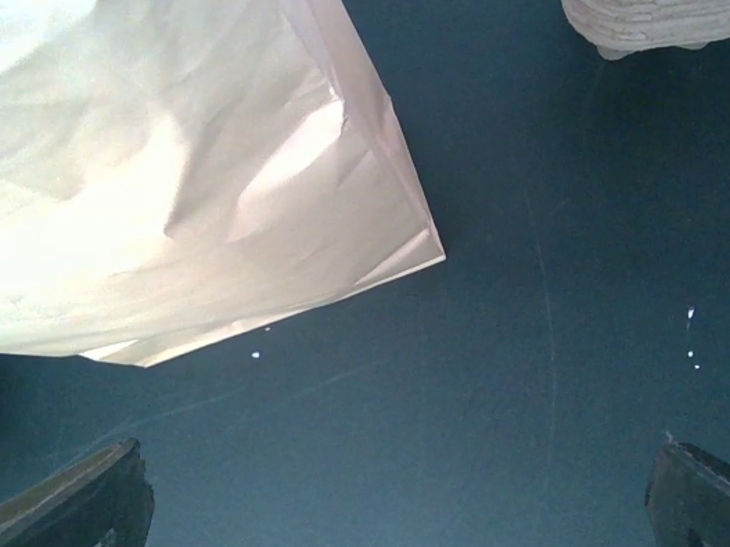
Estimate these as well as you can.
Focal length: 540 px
Give the pixel coordinates of a paper bag.
(155, 158)

Give an estimate of the distance between the surface at (65, 436) and the surface at (183, 195). [metres] Answer in a sentence.
The straight-line distance between the surface at (65, 436) and the surface at (183, 195) is 0.31 m.

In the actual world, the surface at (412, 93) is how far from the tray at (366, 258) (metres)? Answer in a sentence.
The camera can't see the tray from here.

